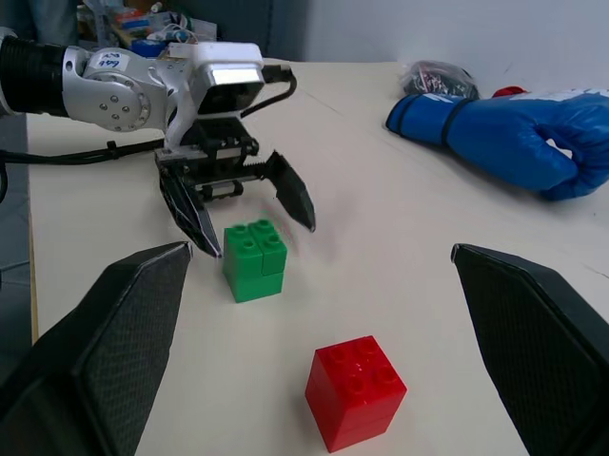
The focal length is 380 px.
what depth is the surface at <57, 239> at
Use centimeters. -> About 26.2 cm from the camera.
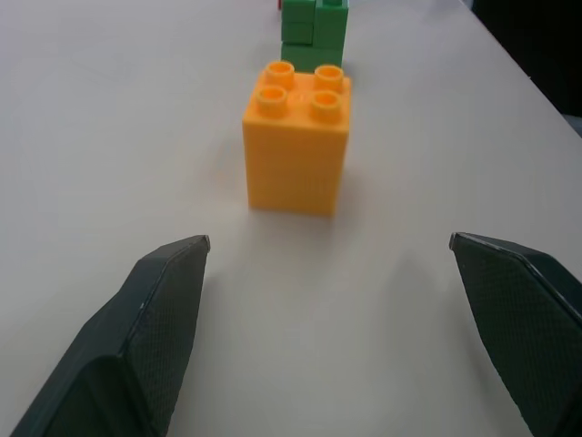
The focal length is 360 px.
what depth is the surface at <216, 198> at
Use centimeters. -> About 12.8 cm from the camera.
